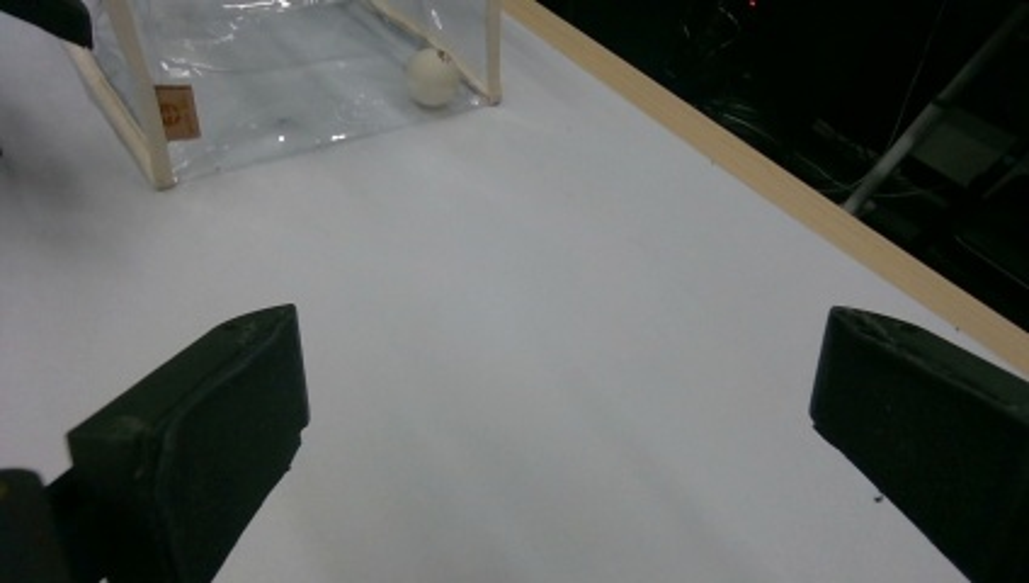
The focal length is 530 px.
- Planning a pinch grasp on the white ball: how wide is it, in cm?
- It's about 3.7cm across.
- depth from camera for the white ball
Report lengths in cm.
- The white ball sits about 38.0cm away.
